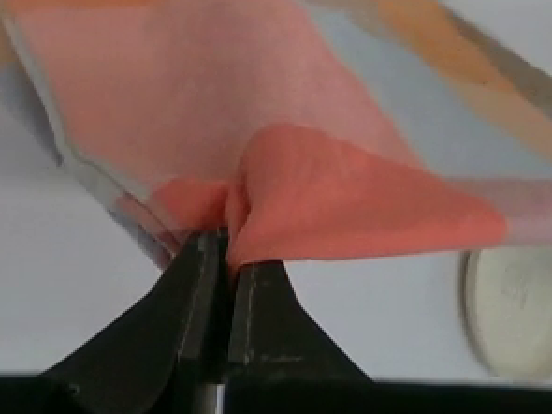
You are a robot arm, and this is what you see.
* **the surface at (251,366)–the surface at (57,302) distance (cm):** 37.3
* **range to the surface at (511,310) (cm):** 73.8
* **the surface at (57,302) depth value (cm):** 43.2
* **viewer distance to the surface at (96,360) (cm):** 8.6
